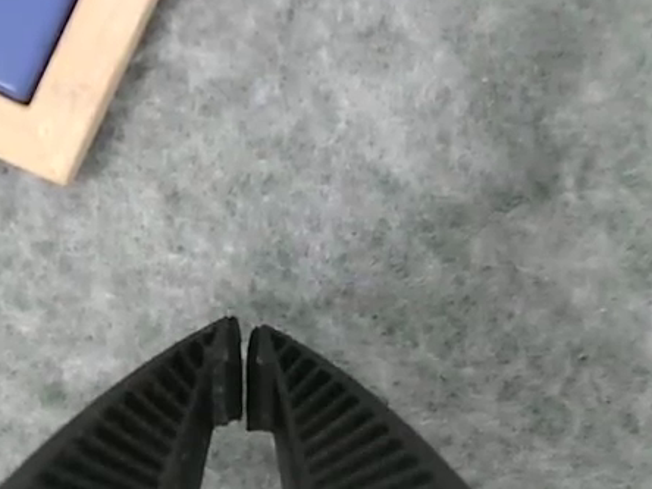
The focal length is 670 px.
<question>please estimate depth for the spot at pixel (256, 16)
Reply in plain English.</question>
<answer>The distance from the camera to the spot at pixel (256, 16) is 12.6 cm.</answer>
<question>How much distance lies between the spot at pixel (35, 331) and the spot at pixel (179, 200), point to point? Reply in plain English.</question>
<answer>Straight-line distance, the spot at pixel (35, 331) to the spot at pixel (179, 200): 3.6 cm.</answer>
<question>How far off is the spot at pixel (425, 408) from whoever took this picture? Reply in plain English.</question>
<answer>From the lens, the spot at pixel (425, 408) is about 14.1 cm away.</answer>
